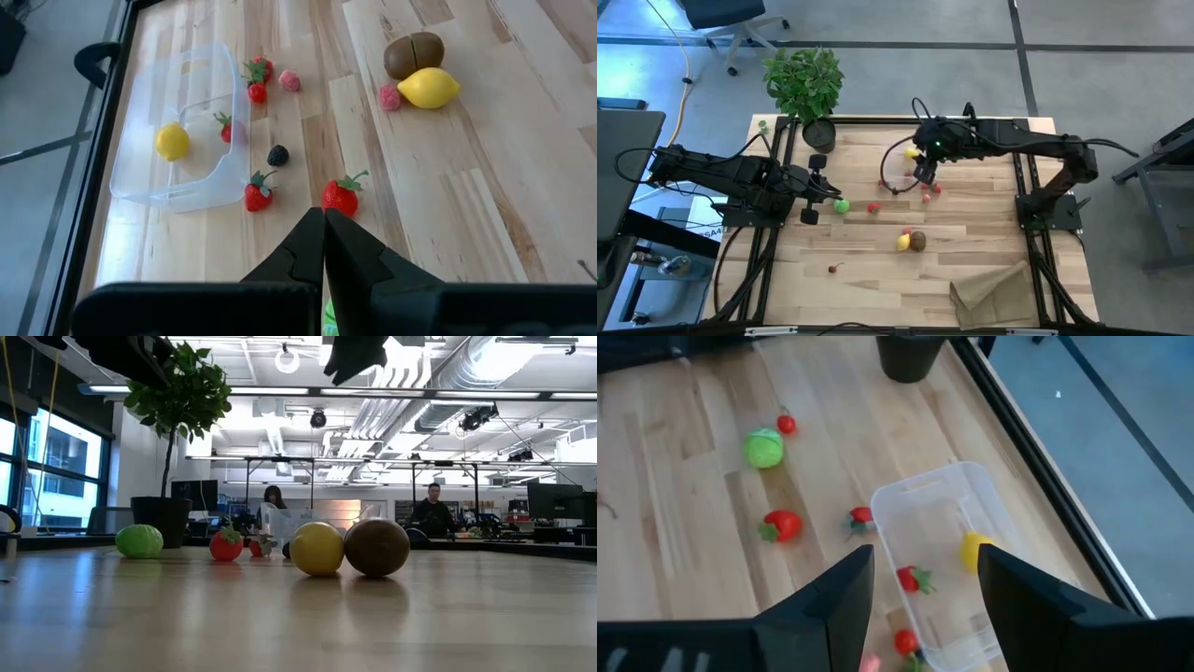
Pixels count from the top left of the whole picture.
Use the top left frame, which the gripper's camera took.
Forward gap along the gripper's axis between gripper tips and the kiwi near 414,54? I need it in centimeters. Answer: 25.5 cm.
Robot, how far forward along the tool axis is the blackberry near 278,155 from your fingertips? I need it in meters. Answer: 0.238 m.
